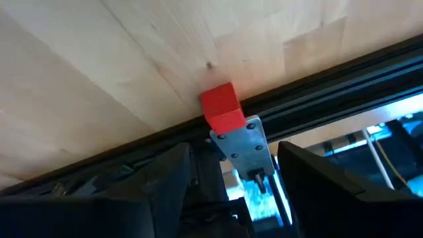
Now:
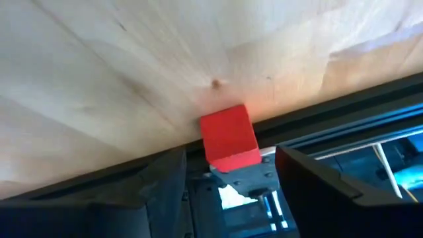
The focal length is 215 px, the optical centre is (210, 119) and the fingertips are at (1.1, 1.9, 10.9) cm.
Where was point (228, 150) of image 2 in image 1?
[220, 112]
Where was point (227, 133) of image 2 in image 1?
[219, 102]
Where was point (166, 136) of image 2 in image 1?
[177, 112]
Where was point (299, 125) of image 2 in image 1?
[273, 100]
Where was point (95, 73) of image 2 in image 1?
[136, 57]
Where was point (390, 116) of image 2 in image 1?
[342, 89]
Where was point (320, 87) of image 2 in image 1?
[283, 69]
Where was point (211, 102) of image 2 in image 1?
[207, 81]
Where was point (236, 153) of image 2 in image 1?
[226, 114]
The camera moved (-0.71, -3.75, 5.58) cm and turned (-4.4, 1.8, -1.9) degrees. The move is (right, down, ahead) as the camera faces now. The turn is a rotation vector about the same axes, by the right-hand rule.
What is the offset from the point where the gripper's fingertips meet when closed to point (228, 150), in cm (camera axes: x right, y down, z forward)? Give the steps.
Match in image 1: (220, 112)
Lens distortion: small
Corrected for the turn = (220, 112) rotated by (4.4, -1.8, 1.9) degrees = (214, 96)
Shift in y = 96 - 150 = -54 px
Pixels from centre = 96 - 119 = -23 px
Depth = (focal length × move down - pixels from centre × move ahead) / shift = (215 × (-3.75) - (-23) × 5.58) / (-54) = (-806.25 - (-128.34)) / (-54) = -677.91 / (-54) = 12.6 cm
Right of the camera = (x - centre x) × depth / focal length = (228 - 210) × 12.6 / 215 = 1.1 cm
Down from the camera = (y - centre y) × depth / focal length = (150 - 119) × 12.6 / 215 = 1.8 cm
Offset = (right, down, depth) - fingertips = (1.1, 1.8, 12.6) - (1.1, 1.9, 10.9) = (0.0, -0.1, 1.7) cm
If I closed now, would that point be between the fingertips? no
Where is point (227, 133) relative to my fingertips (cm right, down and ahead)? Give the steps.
Match in image 1: (219, 102)
Lens distortion: small
Corrected for the turn = (219, 102) rotated by (4.4, -1.8, 1.9) degrees = (213, 85)
Shift in y = 85 - 133 = -48 px
Pixels from centre = 85 - 119 = -34 px
Depth = (focal length × move down - pixels from centre × move ahead) / shift = (215 × (-3.75) - (-34) × 5.58) / (-48) = (-806.25 - (-189.72)) / (-48) = -616.53 / (-48) = 12.8 cm
Right of the camera = (x - centre x) × depth / focal length = (227 - 210) × 12.8 / 215 = 1.0 cm
Down from the camera = (y - centre y) × depth / focal length = (133 - 119) × 12.8 / 215 = 0.8 cm
Offset = (right, down, depth) - fingertips = (1.0, 0.8, 12.8) - (1.1, 1.9, 10.9) = (-0.1, -1.1, 1.9) cm
If I closed now, would that point be between the fingertips? no
